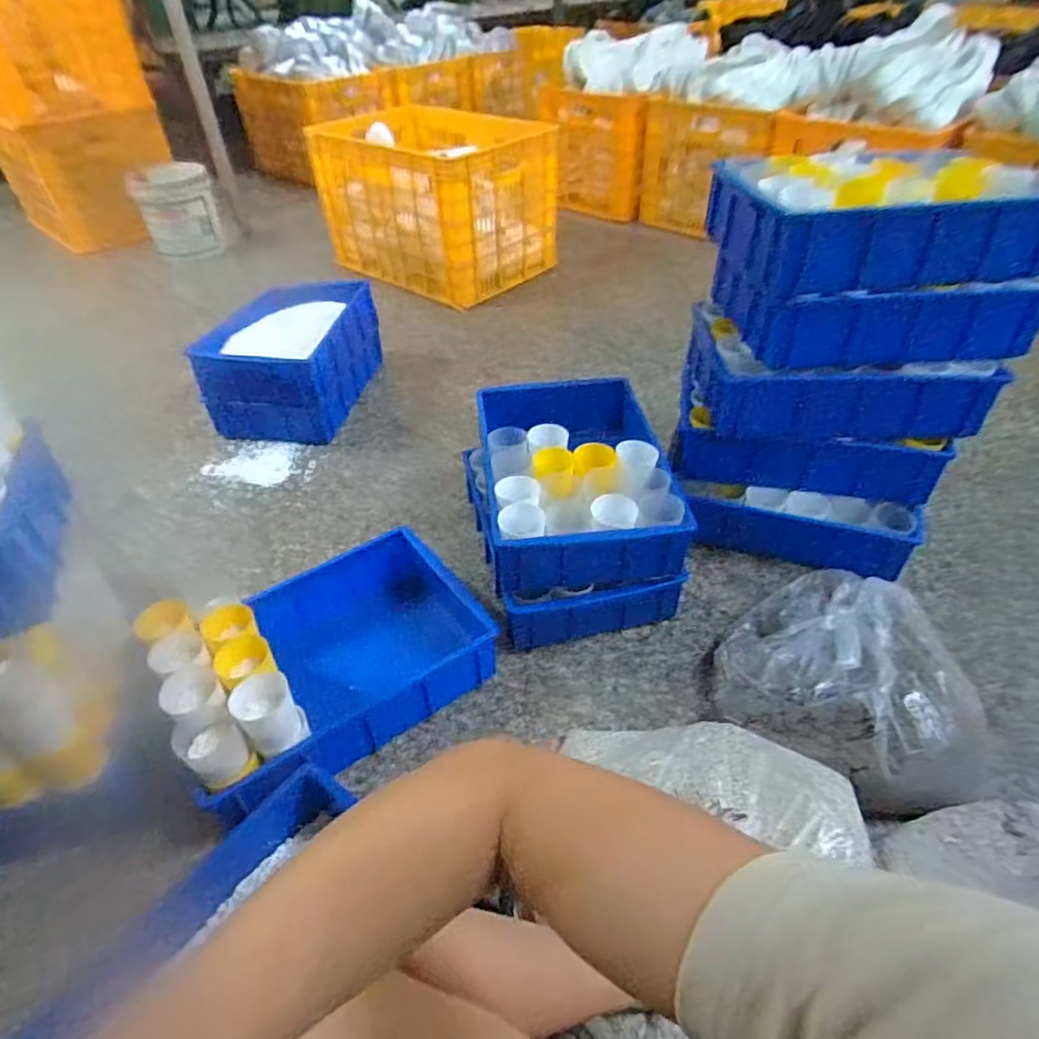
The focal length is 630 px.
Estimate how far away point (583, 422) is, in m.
0.935
